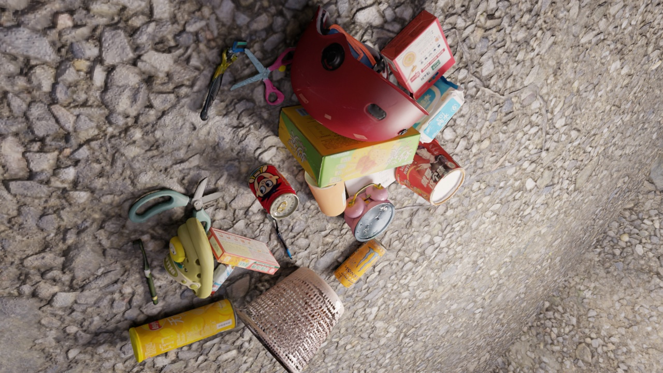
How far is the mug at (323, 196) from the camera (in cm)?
99.5
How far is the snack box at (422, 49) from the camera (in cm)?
91.8
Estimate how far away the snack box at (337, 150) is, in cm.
86.3
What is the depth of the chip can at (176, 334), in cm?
101.7
